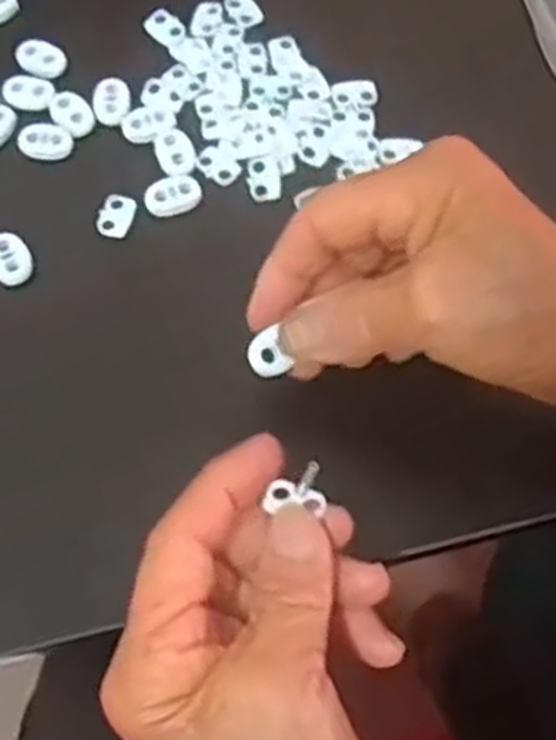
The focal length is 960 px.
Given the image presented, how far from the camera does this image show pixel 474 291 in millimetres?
271

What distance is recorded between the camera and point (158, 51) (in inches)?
16.28

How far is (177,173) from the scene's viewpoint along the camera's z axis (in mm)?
386

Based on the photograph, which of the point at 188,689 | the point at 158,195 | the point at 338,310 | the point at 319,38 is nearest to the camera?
the point at 188,689

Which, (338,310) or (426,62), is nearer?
(338,310)

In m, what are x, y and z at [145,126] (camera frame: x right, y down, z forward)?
(-0.055, -0.102, 0.393)

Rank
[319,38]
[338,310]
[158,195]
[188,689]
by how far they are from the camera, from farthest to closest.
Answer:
[319,38]
[158,195]
[338,310]
[188,689]

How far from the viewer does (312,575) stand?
0.280 meters

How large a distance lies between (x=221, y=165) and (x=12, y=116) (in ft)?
0.305

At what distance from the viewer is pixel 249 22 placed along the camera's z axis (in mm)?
420

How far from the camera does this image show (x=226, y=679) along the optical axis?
255mm

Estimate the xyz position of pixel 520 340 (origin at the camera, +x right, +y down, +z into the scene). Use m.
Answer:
(0.067, -0.008, 0.271)

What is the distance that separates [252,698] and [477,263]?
0.433ft

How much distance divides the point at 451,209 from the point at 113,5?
23.7 centimetres

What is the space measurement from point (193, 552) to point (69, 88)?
224mm

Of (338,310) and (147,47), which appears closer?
(338,310)

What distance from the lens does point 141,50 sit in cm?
41.5

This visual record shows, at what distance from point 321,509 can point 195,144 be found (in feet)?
0.572

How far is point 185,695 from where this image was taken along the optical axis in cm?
25.4

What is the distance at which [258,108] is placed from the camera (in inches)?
15.77

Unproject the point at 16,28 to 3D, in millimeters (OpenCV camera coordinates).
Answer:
(-118, -154, 421)

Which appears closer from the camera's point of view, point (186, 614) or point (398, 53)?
point (186, 614)

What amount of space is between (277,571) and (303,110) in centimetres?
20.5
